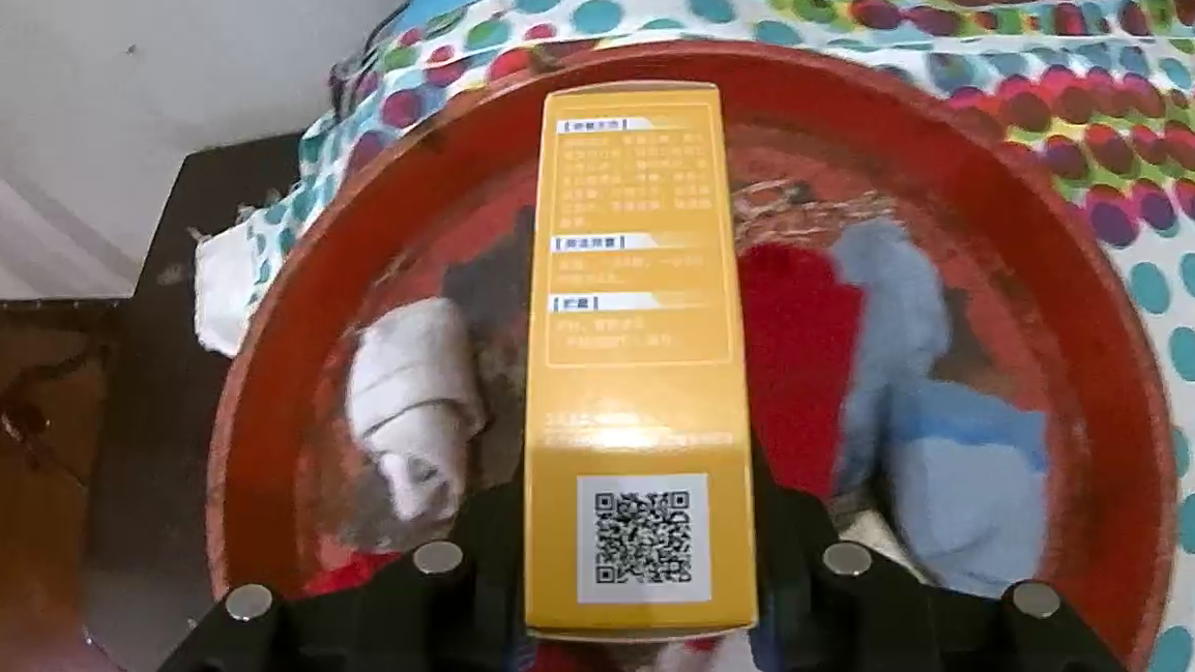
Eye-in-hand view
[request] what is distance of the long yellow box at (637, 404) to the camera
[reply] 8.3 cm
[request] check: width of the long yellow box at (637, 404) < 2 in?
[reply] Yes
